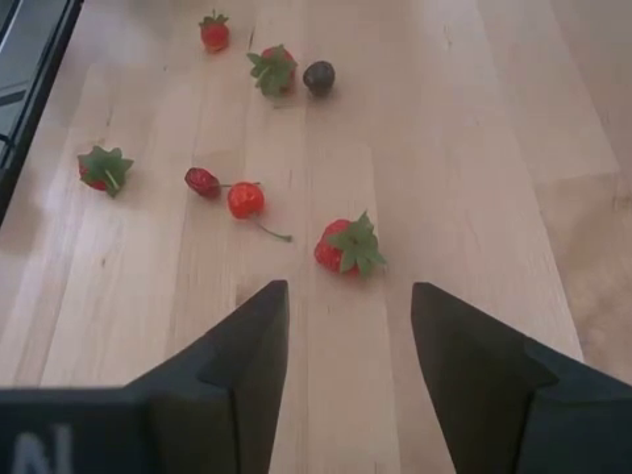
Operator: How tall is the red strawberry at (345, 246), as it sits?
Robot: 29 mm
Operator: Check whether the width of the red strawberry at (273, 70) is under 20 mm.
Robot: no
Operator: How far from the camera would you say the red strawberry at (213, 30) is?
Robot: 382 mm
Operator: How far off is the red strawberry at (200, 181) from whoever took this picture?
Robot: 300 mm
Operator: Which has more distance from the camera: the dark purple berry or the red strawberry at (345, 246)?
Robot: the dark purple berry
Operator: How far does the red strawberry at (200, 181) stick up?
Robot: 21 mm
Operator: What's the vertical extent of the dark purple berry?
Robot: 20 mm
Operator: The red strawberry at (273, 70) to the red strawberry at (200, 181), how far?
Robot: 105 mm
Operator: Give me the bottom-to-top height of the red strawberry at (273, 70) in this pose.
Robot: 28 mm
